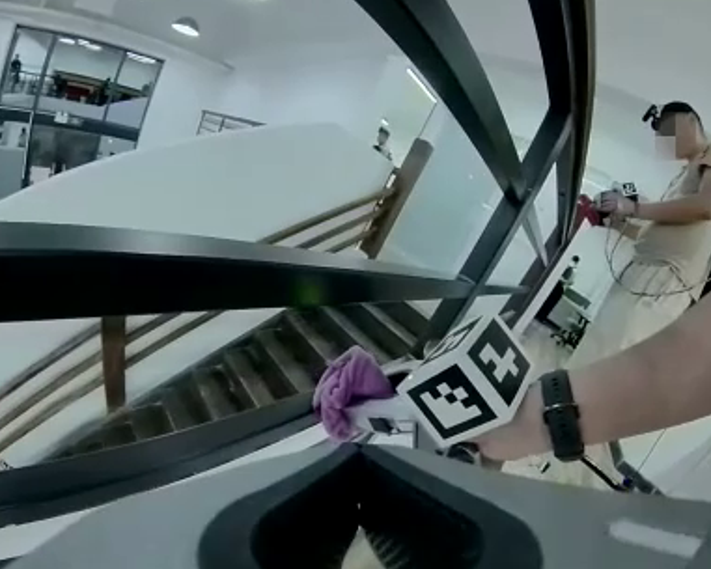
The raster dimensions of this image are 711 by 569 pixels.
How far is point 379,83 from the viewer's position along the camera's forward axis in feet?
9.506

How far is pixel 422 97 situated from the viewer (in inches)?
139.96

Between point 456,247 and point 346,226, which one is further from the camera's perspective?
point 456,247

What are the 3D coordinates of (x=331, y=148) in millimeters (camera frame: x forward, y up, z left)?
(1901, 965, 168)

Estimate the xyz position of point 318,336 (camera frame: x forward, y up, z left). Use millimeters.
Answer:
(2127, -401, 288)

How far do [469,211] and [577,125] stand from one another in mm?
3679

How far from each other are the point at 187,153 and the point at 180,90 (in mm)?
6176

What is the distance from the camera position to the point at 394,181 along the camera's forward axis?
2480 mm

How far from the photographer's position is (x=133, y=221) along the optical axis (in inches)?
49.32

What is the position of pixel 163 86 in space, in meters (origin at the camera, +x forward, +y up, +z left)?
(4.875, 4.481, 4.190)

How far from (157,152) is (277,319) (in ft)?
4.744

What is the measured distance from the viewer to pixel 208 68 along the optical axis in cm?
519.5

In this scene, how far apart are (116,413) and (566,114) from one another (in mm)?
2636

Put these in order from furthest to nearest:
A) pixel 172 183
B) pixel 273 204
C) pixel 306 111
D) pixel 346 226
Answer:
1. pixel 306 111
2. pixel 346 226
3. pixel 273 204
4. pixel 172 183

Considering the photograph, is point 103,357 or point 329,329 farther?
point 329,329

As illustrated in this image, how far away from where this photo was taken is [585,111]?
37.7 centimetres

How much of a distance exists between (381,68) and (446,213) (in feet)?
6.997

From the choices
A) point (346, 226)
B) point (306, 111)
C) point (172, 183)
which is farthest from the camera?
point (306, 111)

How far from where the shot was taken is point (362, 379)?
0.313 metres

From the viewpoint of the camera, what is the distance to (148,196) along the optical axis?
4.126 ft

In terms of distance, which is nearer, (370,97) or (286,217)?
(286,217)

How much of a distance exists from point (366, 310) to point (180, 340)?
1.404 metres

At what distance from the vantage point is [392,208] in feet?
8.331
